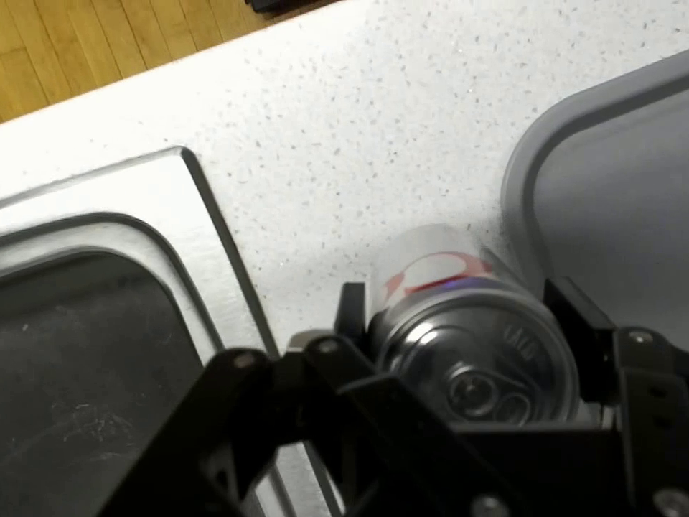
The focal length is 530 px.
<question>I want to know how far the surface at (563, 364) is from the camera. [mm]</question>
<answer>132 mm, roughly.</answer>
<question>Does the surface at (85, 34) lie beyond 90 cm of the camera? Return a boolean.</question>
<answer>true</answer>
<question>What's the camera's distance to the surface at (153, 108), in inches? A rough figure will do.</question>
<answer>Close to 12 in.</answer>
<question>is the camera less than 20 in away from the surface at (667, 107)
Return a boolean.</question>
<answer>true</answer>
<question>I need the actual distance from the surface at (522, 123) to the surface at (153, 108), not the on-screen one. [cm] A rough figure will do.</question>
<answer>Close to 20 cm.</answer>
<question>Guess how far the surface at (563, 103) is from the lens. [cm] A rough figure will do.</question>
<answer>It's 28 cm away.</answer>
